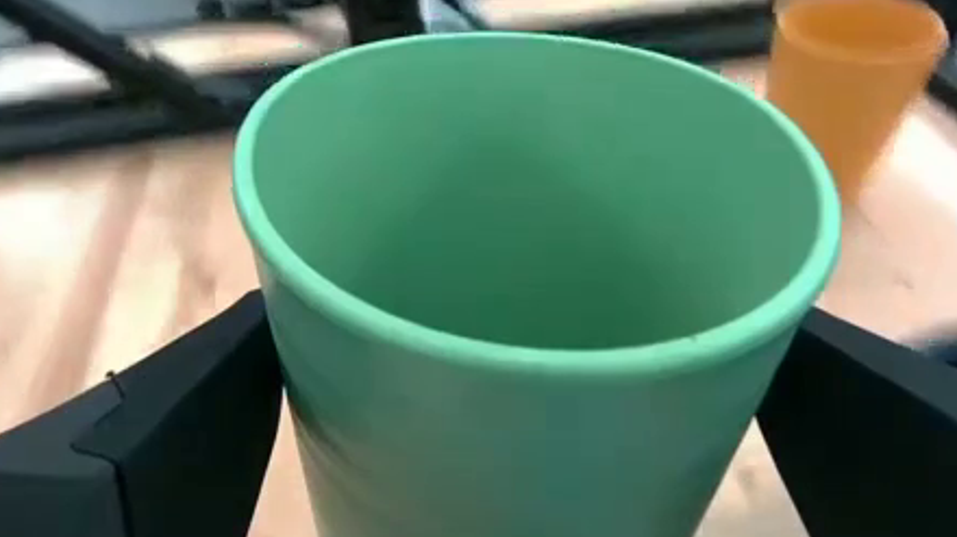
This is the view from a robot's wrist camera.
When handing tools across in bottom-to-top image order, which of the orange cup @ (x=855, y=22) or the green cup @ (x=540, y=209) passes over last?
the orange cup

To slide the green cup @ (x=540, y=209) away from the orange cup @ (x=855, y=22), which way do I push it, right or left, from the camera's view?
left

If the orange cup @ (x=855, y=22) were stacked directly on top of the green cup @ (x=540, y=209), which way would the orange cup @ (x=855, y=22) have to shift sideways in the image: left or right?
left

